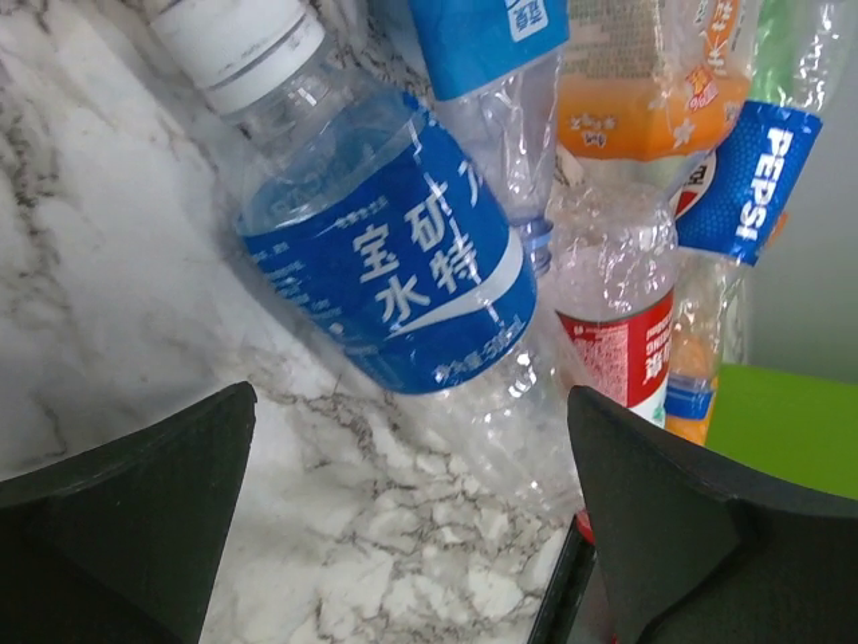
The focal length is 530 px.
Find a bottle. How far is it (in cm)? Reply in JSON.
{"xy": [609, 282], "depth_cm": 21.9}
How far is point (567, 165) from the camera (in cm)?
26.5
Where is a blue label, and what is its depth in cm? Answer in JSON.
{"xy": [475, 40], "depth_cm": 14.5}
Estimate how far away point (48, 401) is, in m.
0.126
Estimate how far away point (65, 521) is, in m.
0.073
